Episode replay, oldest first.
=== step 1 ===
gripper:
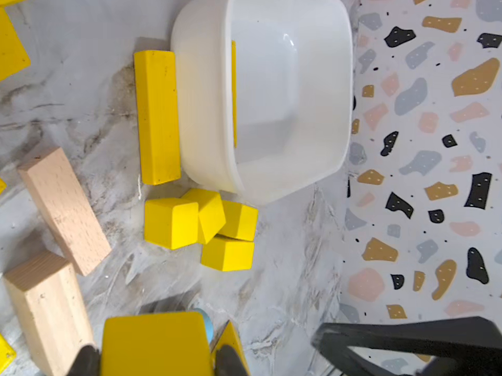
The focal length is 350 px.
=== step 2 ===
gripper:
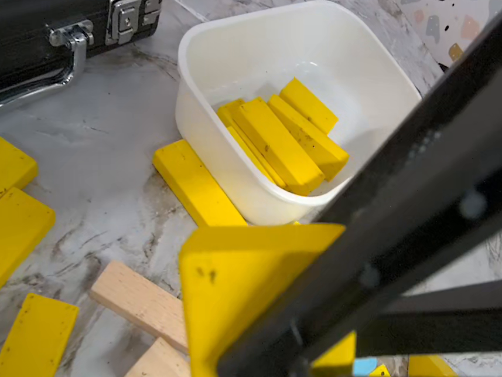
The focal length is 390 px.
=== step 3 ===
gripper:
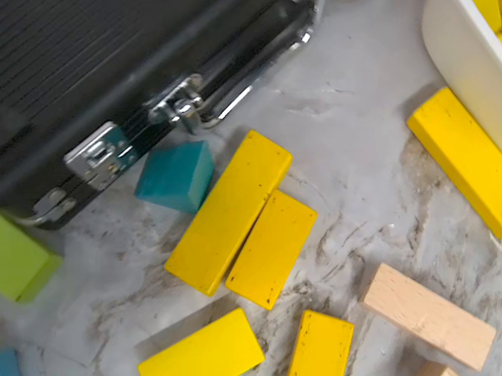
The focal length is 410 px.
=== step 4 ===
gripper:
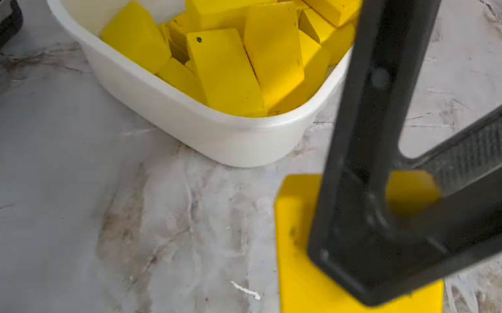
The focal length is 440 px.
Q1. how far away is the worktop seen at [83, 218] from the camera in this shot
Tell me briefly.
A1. The depth of the worktop seen at [83, 218] is 26.6 cm.

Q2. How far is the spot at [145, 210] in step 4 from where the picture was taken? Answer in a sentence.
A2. From where the picture was taken, the spot at [145, 210] in step 4 is about 26.9 cm away.

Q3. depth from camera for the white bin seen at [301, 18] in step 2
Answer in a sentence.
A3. The z-distance from the camera to the white bin seen at [301, 18] in step 2 is 41.2 cm.

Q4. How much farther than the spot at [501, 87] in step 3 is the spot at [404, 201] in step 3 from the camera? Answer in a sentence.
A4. The spot at [404, 201] in step 3 sits deeper in the scene than the spot at [501, 87] in step 3, by 3.8 cm.

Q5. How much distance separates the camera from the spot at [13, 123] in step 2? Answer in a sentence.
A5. The distance between the lens and the spot at [13, 123] in step 2 is 29.9 cm.

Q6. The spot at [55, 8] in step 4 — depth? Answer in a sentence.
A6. Looking through the camera, the spot at [55, 8] in step 4 is about 24.8 cm away.

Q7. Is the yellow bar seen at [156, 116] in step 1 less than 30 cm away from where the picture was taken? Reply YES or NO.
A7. YES

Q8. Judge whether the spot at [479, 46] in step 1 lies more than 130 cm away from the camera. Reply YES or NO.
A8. NO

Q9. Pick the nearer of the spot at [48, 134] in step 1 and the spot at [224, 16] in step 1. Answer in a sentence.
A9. From the camera's viewpoint, the closer of the spot at [48, 134] in step 1 and the spot at [224, 16] in step 1 is the spot at [48, 134] in step 1.

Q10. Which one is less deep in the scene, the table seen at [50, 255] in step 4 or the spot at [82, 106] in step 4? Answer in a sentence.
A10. Of the two, the table seen at [50, 255] in step 4 and the spot at [82, 106] in step 4, the one nearest the camera is the table seen at [50, 255] in step 4.

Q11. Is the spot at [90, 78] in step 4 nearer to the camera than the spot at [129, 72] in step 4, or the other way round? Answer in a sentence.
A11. Of the spot at [129, 72] in step 4 and the spot at [90, 78] in step 4, the camera is closer to the spot at [129, 72] in step 4.

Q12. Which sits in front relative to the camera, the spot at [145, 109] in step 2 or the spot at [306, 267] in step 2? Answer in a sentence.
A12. Of the spot at [145, 109] in step 2 and the spot at [306, 267] in step 2, the lower depth value goes to the spot at [306, 267] in step 2.

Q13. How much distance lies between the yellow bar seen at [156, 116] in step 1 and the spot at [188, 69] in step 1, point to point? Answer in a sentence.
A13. Going straight from the yellow bar seen at [156, 116] in step 1 to the spot at [188, 69] in step 1 covers 3.9 cm.

